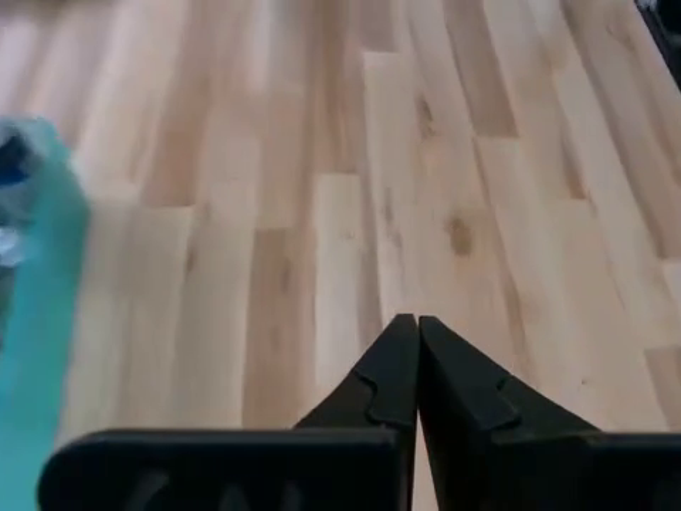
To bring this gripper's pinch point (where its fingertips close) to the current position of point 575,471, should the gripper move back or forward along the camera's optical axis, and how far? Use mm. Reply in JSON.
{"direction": "back", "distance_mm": 74}

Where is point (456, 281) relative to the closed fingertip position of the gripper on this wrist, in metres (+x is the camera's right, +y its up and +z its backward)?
(0.063, 0.001, -0.213)

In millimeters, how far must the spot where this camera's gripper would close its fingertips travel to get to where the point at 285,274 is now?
220

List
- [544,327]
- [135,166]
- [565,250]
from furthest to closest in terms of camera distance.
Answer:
[135,166], [565,250], [544,327]

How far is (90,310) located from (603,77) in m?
0.485

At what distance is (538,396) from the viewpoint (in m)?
0.065

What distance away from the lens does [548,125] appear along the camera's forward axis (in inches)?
15.61

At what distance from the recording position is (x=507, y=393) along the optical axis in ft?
0.216

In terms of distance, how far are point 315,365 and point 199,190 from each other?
0.159 m

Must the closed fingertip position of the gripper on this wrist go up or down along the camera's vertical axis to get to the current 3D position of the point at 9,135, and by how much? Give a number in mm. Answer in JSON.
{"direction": "up", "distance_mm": 85}

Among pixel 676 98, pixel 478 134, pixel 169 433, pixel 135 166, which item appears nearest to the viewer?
pixel 169 433

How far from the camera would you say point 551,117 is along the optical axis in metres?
0.401

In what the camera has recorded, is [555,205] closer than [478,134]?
Yes

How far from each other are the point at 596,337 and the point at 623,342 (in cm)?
2.0

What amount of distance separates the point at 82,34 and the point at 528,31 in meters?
0.423

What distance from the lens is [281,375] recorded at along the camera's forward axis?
0.943ft

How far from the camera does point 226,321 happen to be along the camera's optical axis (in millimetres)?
303

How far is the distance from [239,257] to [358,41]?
249 mm

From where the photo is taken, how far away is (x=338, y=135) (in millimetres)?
382

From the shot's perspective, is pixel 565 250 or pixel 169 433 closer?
pixel 169 433

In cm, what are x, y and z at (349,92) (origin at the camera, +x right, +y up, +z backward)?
(0.9, 14.3, -40.5)

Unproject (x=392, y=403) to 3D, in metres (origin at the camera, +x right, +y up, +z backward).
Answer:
(0.007, -0.021, -0.065)

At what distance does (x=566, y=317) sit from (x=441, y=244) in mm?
102

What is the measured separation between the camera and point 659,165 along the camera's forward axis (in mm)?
379

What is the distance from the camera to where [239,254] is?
32.6cm

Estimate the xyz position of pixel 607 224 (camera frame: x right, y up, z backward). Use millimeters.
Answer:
(214, 24, -348)

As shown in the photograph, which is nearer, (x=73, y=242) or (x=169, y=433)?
(x=169, y=433)
